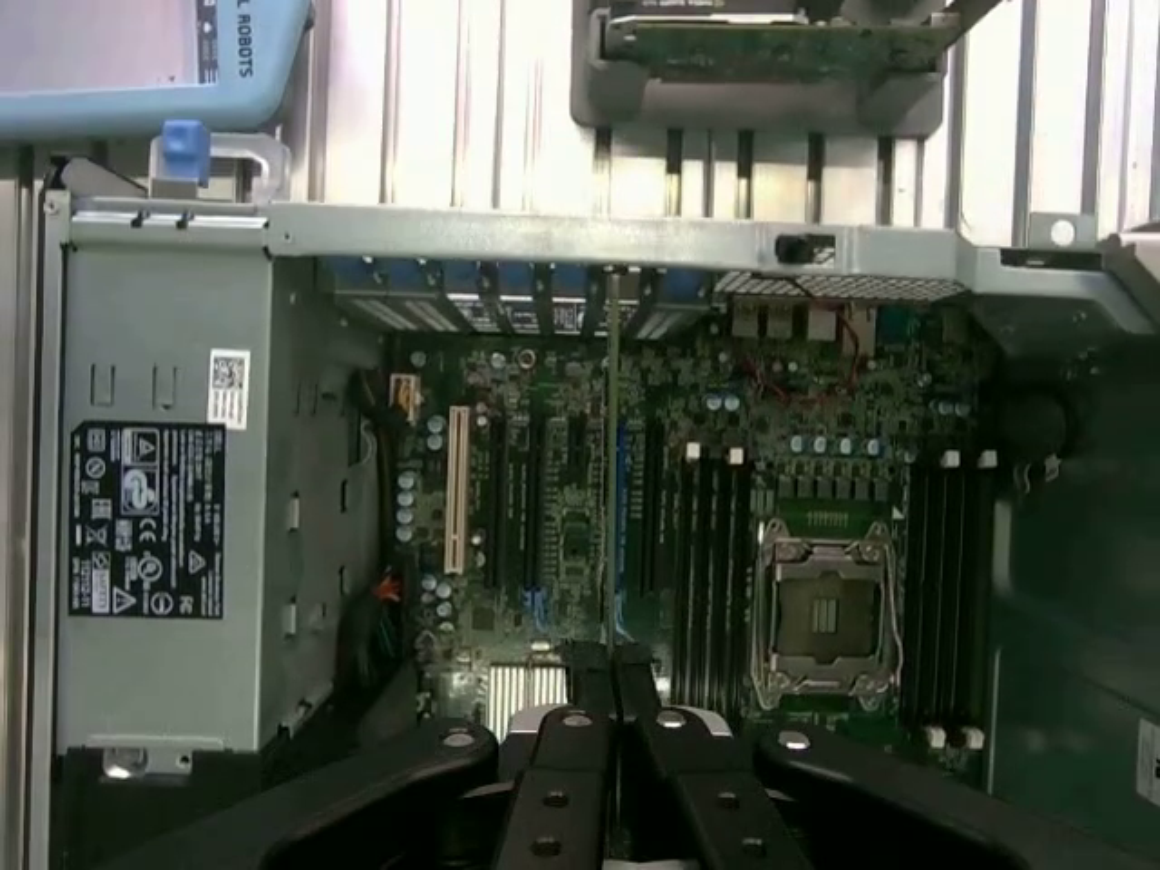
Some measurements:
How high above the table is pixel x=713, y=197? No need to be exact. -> Relative to the table, the height of pixel x=713, y=197 is 0 centimetres.
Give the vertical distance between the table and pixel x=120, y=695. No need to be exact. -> Relative to the table, the height of pixel x=120, y=695 is 16 centimetres.
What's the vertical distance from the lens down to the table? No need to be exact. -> The camera is 40 centimetres above the table.
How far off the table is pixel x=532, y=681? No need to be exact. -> Relative to the table, the height of pixel x=532, y=681 is 2 centimetres.
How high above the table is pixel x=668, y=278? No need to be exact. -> Relative to the table, the height of pixel x=668, y=278 is 13 centimetres.
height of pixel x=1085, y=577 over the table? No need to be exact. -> Pixel x=1085, y=577 is 9 centimetres above the table.
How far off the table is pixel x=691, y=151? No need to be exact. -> Measured up from the table, pixel x=691, y=151 is at 0 centimetres.
